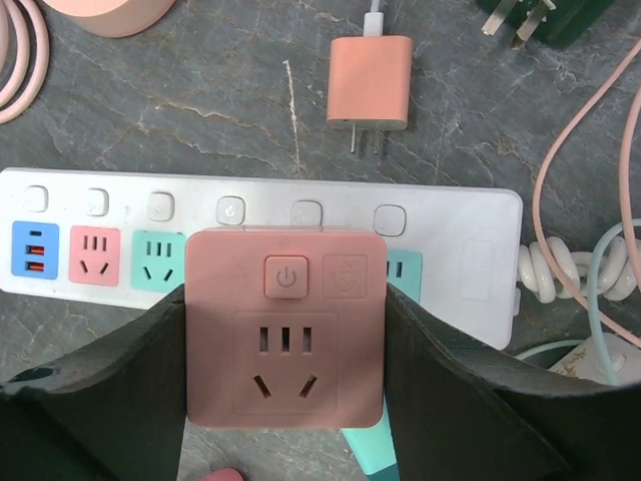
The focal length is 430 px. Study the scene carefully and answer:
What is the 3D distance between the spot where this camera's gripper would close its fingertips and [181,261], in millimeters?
109

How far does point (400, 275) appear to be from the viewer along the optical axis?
218mm

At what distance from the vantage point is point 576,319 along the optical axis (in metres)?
0.233

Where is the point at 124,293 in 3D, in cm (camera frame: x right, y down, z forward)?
(-11.3, 3.0, 24.3)

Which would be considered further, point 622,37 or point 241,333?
point 622,37

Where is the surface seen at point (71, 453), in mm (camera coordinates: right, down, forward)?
(-36, 31, 60)

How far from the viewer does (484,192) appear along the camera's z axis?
212 mm

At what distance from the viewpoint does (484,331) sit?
0.697ft

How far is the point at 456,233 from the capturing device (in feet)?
0.701

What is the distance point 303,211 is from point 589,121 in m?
0.154

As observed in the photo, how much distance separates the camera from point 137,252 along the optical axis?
0.788 ft

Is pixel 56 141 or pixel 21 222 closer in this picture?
pixel 21 222

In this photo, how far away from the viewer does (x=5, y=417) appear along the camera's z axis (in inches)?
1.82

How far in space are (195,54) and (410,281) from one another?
18.7 centimetres

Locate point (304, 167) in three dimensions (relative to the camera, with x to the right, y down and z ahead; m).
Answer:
(-0.010, -0.043, 0.254)

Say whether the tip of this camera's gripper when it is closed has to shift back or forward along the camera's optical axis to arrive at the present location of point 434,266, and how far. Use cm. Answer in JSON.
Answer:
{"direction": "forward", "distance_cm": 6.6}

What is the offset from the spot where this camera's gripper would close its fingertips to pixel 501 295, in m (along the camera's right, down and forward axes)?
(0.097, 0.008, 0.062)

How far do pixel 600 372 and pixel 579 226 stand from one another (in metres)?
0.075

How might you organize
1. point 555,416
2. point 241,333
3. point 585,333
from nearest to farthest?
1. point 555,416
2. point 241,333
3. point 585,333

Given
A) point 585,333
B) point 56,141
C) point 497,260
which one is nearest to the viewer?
point 497,260

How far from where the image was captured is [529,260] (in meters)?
0.215

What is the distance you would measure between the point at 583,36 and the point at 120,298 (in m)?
0.286

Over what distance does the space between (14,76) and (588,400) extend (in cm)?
35.1

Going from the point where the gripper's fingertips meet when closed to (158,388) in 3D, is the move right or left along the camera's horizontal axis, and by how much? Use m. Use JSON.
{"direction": "left", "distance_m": 0.027}

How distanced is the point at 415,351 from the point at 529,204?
0.168 metres

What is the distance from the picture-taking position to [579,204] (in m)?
0.232

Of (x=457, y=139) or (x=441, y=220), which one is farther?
(x=457, y=139)
